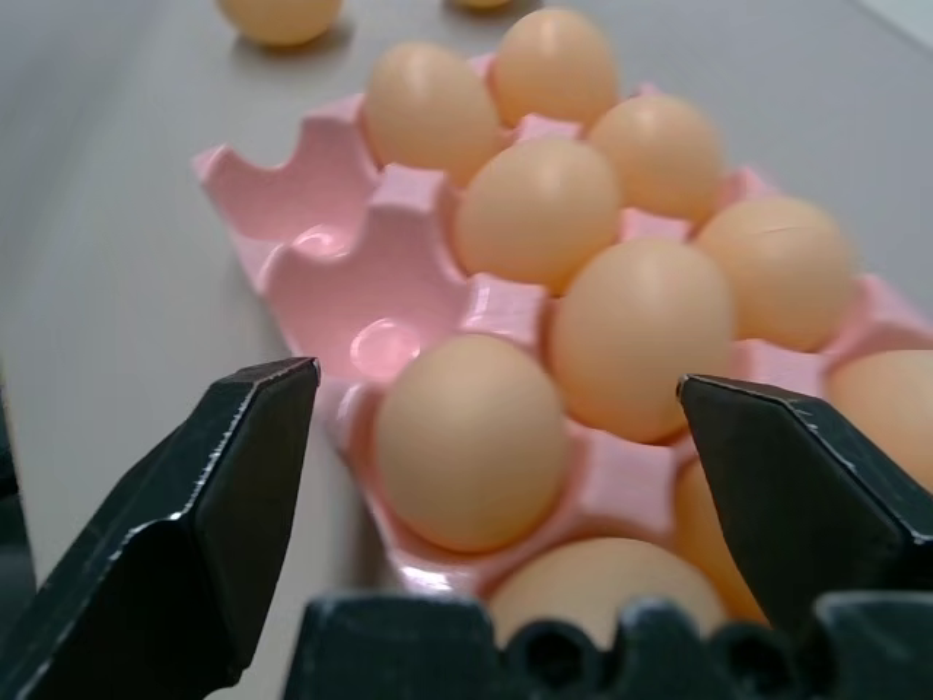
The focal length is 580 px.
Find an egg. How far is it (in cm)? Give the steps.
Position in the image: (470, 442)
Opposite edges: (399, 518), (545, 373)
Size in pixels = √((545 - 399)² + (518 - 373)²) = 206 px
Physical size ≈ 4.1 cm
Depth = focal length · physical size / size in pixels = 580 · 4.1 / 206 = 11.5 cm
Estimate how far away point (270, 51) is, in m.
0.249
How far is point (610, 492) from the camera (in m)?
0.112
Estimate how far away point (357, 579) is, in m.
0.136
